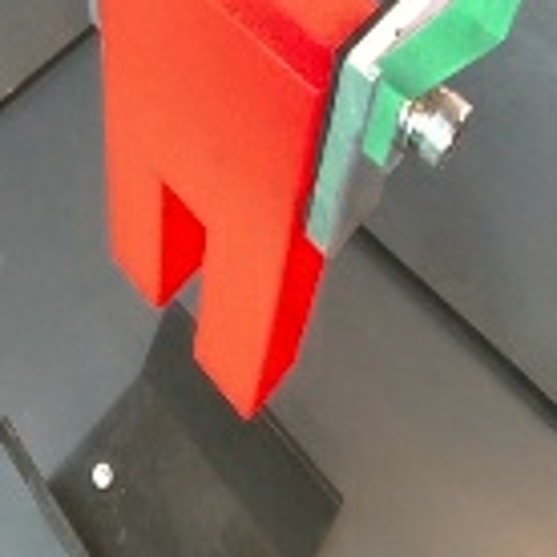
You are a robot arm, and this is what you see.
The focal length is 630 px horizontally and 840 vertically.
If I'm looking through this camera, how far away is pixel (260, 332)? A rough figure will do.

Roughly 17 cm.

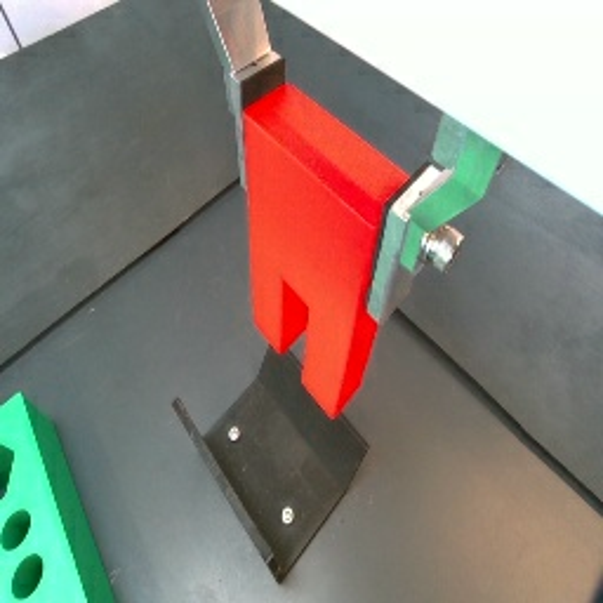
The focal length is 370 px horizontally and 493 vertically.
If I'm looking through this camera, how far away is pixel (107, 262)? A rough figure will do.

Roughly 45 cm.

